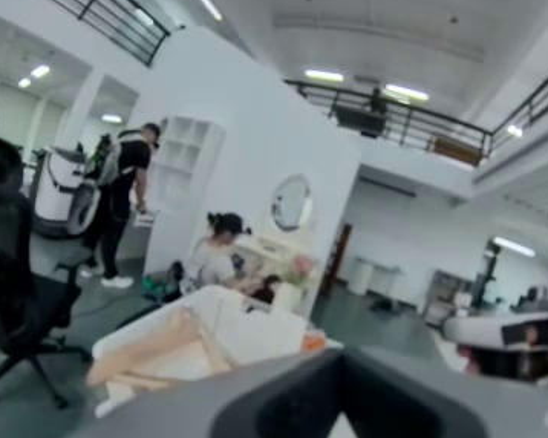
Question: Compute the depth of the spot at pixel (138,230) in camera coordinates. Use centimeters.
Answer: 286.8

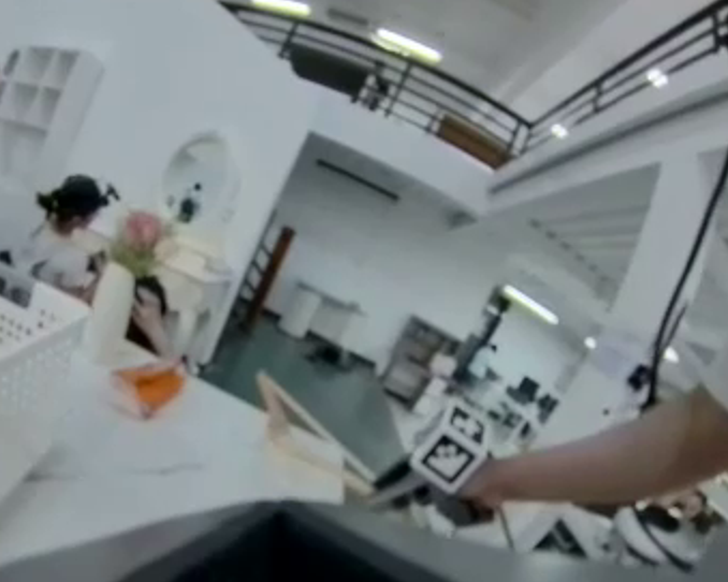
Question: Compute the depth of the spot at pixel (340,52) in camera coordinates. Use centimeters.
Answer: 375.7

